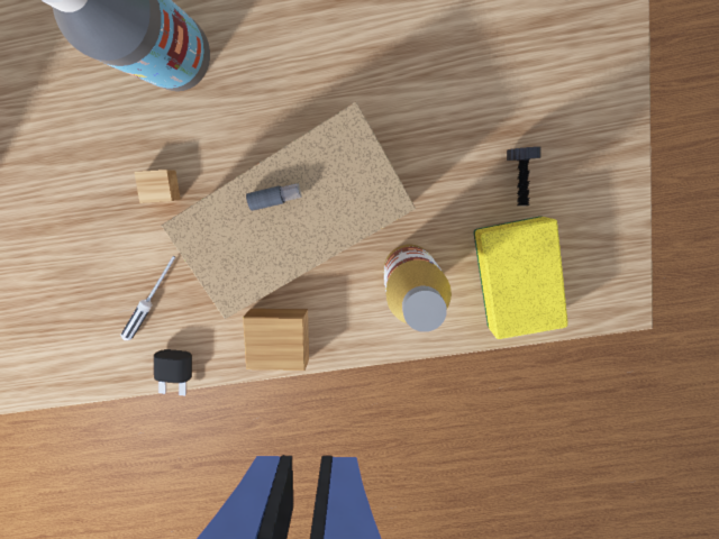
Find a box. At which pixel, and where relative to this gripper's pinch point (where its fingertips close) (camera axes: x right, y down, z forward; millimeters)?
[294,228], offset (-45, -77, 272)

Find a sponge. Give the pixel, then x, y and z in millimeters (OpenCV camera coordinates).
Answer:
[521,276], at (150, 7, 380)

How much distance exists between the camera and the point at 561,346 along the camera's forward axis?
1.165 m

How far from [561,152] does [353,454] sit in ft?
3.707

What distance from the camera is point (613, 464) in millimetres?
1239

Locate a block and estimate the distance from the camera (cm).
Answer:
[276,339], 40.7 cm

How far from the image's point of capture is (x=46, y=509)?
135.1 cm

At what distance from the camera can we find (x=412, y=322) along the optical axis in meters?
0.286

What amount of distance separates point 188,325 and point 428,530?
4.067 feet

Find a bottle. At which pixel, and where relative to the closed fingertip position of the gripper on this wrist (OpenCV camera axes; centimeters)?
(416,288), offset (5.0, -2.8, 21.0)

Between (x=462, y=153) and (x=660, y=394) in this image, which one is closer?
(x=462, y=153)

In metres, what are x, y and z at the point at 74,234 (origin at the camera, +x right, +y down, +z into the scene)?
(-0.292, -0.036, 0.421)

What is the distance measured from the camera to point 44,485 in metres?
1.331

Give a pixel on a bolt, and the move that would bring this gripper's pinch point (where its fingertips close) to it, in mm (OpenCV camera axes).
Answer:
(522,170), offset (159, -132, 293)

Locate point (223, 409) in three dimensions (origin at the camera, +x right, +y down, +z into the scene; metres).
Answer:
(-0.415, 0.425, 1.247)

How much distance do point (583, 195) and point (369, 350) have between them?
0.262 metres

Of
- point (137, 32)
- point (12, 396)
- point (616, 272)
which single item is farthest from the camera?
point (12, 396)

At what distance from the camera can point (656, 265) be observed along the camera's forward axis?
43.51 inches

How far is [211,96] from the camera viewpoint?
387mm

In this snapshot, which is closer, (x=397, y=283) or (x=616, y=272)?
(x=397, y=283)

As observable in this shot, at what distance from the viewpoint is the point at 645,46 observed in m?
0.364

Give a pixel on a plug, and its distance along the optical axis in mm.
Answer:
[272, 197], 333 mm

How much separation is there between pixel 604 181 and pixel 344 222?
0.254 metres
